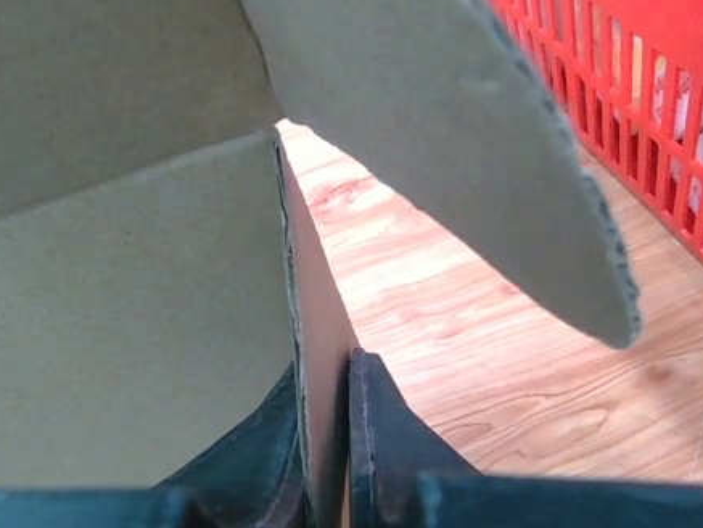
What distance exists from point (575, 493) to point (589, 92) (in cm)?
35.5

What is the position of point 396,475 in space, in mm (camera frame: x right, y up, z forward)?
(5, -26, 83)

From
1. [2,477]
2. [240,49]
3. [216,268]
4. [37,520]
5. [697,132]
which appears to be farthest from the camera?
[697,132]

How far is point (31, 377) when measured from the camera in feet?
0.59

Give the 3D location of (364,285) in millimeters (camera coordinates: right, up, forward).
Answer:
(7, -12, 382)

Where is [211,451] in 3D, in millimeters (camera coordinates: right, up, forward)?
(-19, -25, 91)

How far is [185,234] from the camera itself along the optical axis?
0.530 ft

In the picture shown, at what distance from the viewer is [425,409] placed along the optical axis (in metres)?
0.33

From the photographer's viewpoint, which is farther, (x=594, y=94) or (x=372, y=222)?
(x=372, y=222)

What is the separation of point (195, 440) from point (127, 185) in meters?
0.08

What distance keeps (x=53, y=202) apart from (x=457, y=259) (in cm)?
25.6

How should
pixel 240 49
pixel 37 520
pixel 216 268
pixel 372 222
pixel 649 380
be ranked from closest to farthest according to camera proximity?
pixel 37 520, pixel 240 49, pixel 216 268, pixel 649 380, pixel 372 222

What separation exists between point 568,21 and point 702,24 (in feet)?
0.33

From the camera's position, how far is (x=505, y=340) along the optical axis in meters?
0.34

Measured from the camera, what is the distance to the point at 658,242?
1.182ft

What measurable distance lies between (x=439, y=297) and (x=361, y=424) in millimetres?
269

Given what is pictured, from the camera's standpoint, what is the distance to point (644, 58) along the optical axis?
0.30 meters

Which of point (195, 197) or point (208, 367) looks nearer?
point (195, 197)

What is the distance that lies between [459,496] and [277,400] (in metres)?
0.08

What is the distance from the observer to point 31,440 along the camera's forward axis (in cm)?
19.1

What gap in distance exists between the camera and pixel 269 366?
17.9 cm

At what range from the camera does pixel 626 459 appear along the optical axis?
293mm
